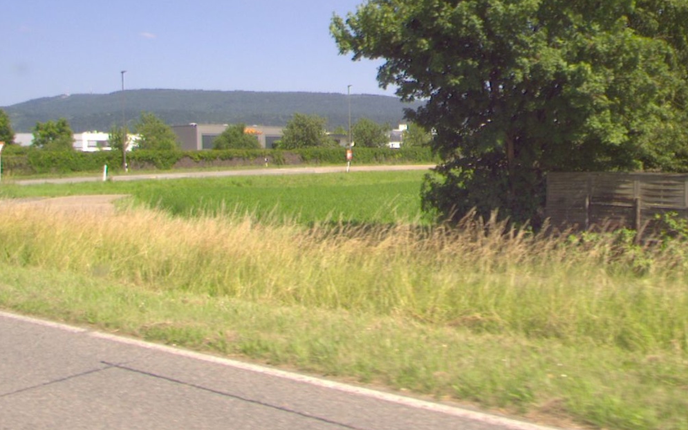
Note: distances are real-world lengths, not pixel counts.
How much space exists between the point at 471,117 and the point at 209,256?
6302mm

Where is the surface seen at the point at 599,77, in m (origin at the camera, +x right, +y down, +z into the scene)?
(4.64, -2.39, 11.73)

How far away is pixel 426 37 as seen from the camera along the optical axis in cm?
1340

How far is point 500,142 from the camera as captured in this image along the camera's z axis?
12.6 metres

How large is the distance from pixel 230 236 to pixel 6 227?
567cm

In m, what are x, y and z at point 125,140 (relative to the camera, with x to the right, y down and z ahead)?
(-22.67, -7.64, 75.20)

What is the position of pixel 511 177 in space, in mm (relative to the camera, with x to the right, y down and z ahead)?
(3735, -797, 14774)

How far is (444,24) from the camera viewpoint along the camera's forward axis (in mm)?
11161

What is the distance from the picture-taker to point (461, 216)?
15.6 m

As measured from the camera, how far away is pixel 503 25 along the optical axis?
433 inches

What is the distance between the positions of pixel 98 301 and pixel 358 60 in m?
6.85

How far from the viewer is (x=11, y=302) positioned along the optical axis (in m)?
8.12

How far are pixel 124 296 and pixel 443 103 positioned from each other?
8.08 m

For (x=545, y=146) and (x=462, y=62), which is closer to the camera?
(x=462, y=62)

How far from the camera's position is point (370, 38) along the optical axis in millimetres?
12553

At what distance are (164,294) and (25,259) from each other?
15.4ft

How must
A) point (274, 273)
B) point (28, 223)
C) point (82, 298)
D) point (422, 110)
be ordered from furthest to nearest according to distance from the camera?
point (422, 110) > point (28, 223) > point (274, 273) > point (82, 298)

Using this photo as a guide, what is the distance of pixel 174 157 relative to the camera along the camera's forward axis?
254 feet

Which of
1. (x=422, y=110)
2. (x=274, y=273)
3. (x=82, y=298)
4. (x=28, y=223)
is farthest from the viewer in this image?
(x=422, y=110)

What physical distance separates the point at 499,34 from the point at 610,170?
4555 mm

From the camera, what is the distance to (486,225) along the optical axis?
49.7ft

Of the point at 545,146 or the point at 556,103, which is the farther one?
the point at 545,146

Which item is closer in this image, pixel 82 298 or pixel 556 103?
pixel 82 298
